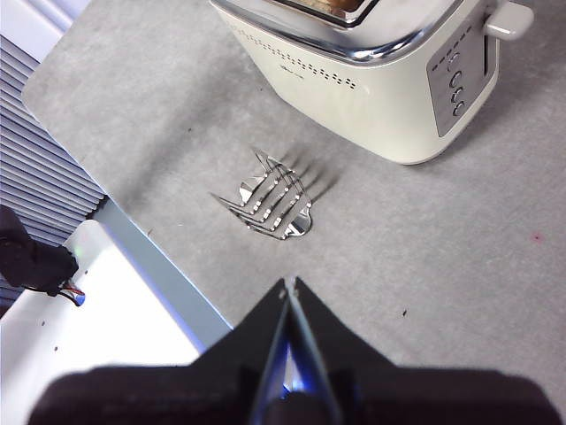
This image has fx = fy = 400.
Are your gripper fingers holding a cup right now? No, they aren't.
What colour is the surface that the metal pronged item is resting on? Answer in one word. Grey
distance from fingertips to the spot at (274, 199)? Roughly is fine. 36 cm
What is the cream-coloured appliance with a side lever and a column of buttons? A toaster
